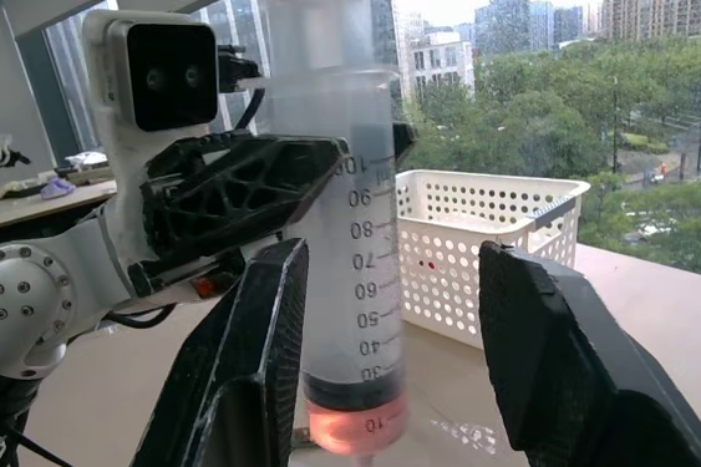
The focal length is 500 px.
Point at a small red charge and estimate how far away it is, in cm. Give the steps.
Position in the image: (354, 421)
Edge pixels: (310, 430), (404, 422)
Apparent size = sqrt((404 - 310)**2 + (430 - 422)**2) = 94 px
True size ~ 3.8 cm
Distance from the camera = focal length * true size / apparent size = 500 * 3.8 / 94 = 20.2 cm
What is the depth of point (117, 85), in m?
0.19
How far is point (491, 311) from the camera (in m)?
0.09
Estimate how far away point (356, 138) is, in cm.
16.4
